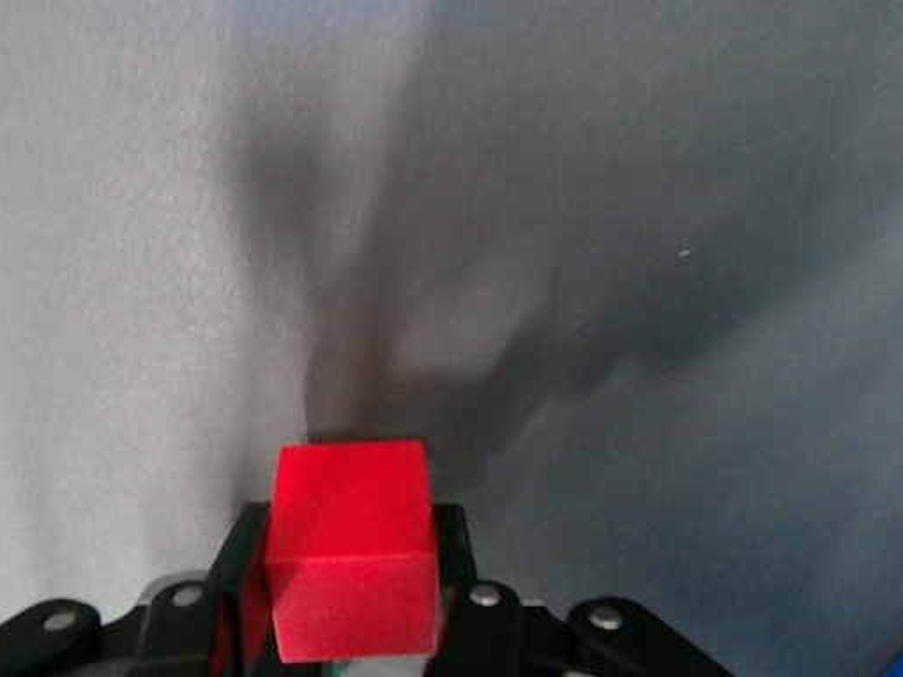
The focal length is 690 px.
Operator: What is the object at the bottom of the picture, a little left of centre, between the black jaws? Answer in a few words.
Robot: A red cube-shaped block.
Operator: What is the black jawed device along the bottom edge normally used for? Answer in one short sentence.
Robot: It is normally used for gripping and holding objects.
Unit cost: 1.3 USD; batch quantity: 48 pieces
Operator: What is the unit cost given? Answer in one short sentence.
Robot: The unit cost is 1.3 USD.
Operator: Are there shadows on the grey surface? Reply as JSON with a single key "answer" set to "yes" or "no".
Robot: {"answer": "yes"}
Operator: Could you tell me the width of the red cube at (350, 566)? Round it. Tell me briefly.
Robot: The red cube at (350, 566): about 3 cm.
